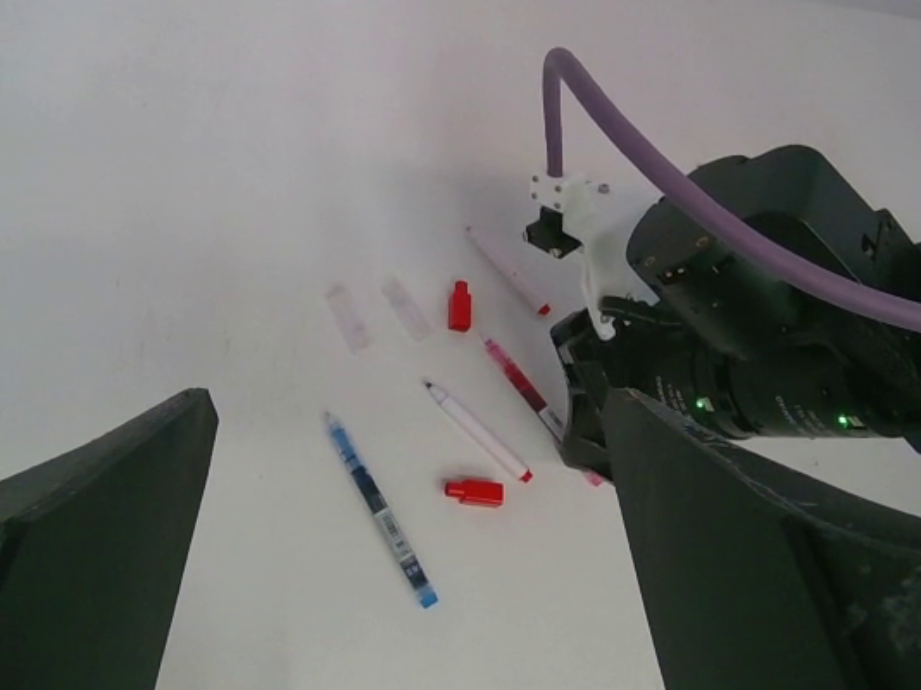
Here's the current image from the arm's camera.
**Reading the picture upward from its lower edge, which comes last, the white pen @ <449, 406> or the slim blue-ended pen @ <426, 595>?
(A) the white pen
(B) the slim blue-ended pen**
(A) the white pen

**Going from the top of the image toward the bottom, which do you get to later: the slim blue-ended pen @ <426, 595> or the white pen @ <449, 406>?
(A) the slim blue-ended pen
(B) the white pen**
(A) the slim blue-ended pen

